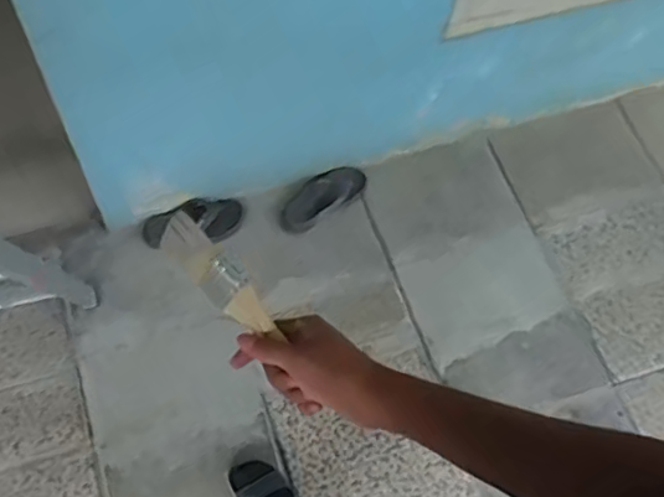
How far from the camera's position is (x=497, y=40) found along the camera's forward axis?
173.3 centimetres

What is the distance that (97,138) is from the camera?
1.697m

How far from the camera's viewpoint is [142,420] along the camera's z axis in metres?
1.568

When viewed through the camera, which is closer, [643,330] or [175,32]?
[175,32]

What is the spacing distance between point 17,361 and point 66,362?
118 mm

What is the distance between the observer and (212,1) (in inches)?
63.99

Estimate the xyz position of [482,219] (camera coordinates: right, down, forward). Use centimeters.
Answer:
(40.3, -7.4, 192.2)

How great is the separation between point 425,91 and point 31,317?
3.783 feet

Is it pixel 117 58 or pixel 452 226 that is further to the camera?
pixel 452 226

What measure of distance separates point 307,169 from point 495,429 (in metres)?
1.542

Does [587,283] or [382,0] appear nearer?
[382,0]

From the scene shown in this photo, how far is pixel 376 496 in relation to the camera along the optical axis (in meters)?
1.545

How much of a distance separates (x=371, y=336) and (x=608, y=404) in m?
0.585

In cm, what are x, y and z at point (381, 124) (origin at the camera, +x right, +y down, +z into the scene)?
(13.1, -33.3, 191.9)

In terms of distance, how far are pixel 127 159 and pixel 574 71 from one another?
120.5 cm

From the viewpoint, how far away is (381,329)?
1751 mm

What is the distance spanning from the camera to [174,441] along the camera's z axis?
1.546 meters

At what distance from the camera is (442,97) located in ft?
6.133

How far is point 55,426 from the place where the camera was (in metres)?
1.541

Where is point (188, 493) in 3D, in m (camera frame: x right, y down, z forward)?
(-0.322, 0.550, 1.495)

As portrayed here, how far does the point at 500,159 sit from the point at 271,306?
771 mm
